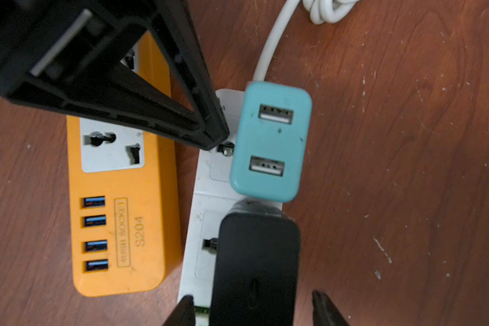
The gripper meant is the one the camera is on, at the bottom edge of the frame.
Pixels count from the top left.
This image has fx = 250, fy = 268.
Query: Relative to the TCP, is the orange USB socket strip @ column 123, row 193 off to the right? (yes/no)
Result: No.
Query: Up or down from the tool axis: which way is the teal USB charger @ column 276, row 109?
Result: Up.
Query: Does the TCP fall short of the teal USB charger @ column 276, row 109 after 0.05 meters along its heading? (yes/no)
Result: No.
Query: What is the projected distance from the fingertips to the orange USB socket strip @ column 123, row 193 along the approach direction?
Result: 0.049 meters.
